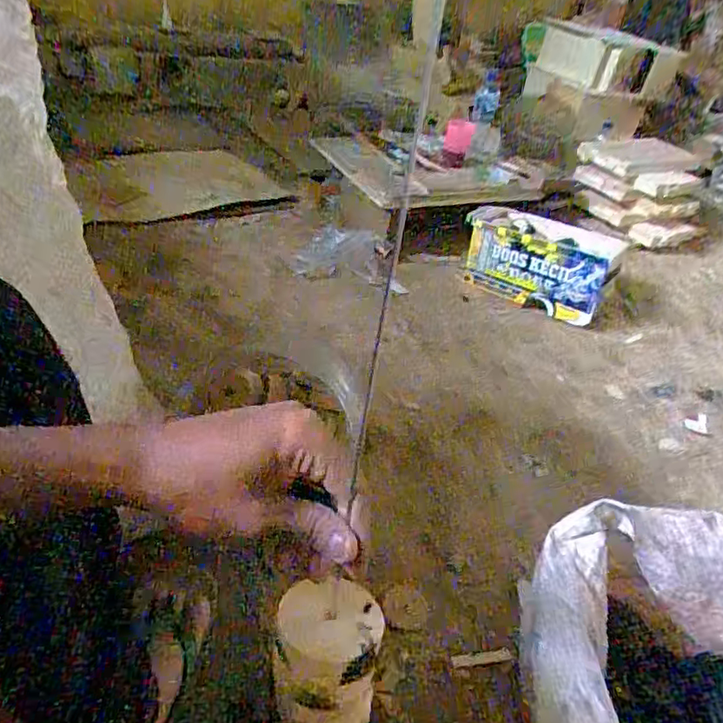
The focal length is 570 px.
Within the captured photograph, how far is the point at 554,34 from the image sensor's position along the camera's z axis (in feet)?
7.08

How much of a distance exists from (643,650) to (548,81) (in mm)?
2118

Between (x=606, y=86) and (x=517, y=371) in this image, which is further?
(x=606, y=86)

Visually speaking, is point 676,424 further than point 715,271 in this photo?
No

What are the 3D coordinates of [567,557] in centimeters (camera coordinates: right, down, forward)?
(18.7, 17.7, 51.7)

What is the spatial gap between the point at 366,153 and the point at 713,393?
3.625ft

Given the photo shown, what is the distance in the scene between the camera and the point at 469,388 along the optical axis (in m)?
1.22

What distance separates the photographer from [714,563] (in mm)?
542

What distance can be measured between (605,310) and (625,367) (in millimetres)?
235

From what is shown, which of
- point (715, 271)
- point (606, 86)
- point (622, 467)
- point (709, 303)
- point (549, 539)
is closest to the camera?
point (549, 539)

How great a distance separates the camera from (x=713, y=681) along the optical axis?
67.8 centimetres

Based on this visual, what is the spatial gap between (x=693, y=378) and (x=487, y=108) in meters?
1.12

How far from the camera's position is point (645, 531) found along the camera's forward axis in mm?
544

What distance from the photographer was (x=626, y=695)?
68.7 cm

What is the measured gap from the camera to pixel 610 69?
6.864 ft

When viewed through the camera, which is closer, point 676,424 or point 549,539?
point 549,539

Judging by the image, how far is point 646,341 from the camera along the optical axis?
1489mm

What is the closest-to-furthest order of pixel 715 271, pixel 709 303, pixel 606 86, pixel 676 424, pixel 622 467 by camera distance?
1. pixel 622 467
2. pixel 676 424
3. pixel 709 303
4. pixel 715 271
5. pixel 606 86

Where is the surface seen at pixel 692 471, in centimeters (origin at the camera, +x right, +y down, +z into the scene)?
(65.7, 21.8, 113.5)

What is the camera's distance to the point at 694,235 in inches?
77.70

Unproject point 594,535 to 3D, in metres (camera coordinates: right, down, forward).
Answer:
(0.219, 0.164, 0.537)

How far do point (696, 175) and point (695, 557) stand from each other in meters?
1.78

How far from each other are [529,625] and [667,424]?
92.3cm
